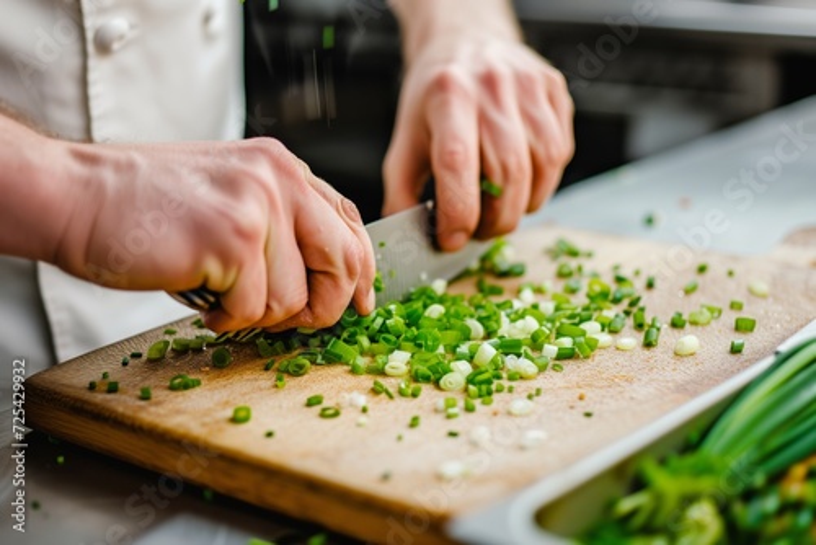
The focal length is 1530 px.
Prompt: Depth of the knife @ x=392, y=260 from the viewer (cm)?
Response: 74.5 centimeters

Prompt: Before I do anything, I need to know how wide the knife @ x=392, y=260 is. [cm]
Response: 3.8 centimeters

